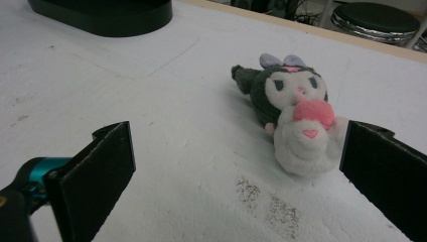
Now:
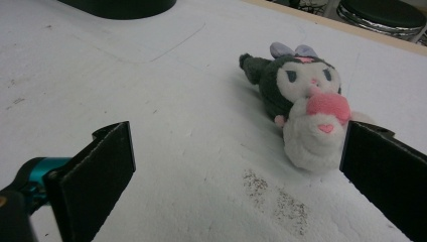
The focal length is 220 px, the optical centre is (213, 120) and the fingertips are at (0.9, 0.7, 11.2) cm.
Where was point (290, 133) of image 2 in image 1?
[279, 139]
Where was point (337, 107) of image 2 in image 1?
[321, 113]
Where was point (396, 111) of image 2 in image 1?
[386, 114]
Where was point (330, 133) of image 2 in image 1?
[315, 138]
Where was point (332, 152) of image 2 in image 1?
[319, 156]
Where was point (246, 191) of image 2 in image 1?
[239, 197]
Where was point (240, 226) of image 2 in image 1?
[233, 231]
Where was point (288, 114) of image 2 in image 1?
[277, 121]
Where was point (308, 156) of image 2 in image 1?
[296, 161]
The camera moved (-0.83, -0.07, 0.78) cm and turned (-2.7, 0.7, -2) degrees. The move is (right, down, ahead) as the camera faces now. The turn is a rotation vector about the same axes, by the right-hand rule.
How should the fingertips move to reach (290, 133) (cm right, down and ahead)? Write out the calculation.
In image 1: (279, 139)
Lens distortion: small
Corrected for the turn = (279, 139) rotated by (2.7, -0.7, 2) degrees = (275, 131)
Disparity in x = 275 - 290 = -15 px
Pixels from centre = 275 - 213 = 62 px
Depth = (focal length × move right - pixels from centre × move ahead) / disparity = (220 × (-0.83) - 62 × 0.78) / (-15) = (-182.6 - 48.36) / (-15) = -230.96 / (-15) = 15.4 cm
Right of the camera = (x - centre x) × depth / focal length = (290 - 213) × 15.4 / 220 = 5.4 cm
Down from the camera = (y - centre y) × depth / focal length = (133 - 120) × 15.4 / 220 = 0.9 cm
Offset = (right, down, depth) - fingertips = (5.4, 0.9, 15.4) - (0.9, 0.7, 11.2) = (4.5, 0.2, 4.2) cm
If I closed now, would that point be between the fingertips? no
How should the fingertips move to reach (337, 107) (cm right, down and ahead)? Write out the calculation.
In image 1: (321, 113)
Lens distortion: small
Corrected for the turn = (321, 113) rotated by (2.7, -0.7, 2) degrees = (318, 106)
Disparity in x = 318 - 337 = -19 px
Pixels from centre = 318 - 213 = 105 px
Depth = (focal length × move right - pixels from centre × move ahead) / disparity = (220 × (-0.83) - 105 × 0.78) / (-19) = (-182.6 - 81.9) / (-19) = -264.5 / (-19) = 13.9 cm
Right of the camera = (x - centre x) × depth / focal length = (337 - 213) × 13.9 / 220 = 7.8 cm
Down from the camera = (y - centre y) × depth / focal length = (107 - 120) × 13.9 / 220 = -0.8 cm
Offset = (right, down, depth) - fingertips = (7.8, -0.8, 13.9) - (0.9, 0.7, 11.2) = (6.9, -1.5, 2.7) cm
If I closed now, would that point be between the fingertips? no
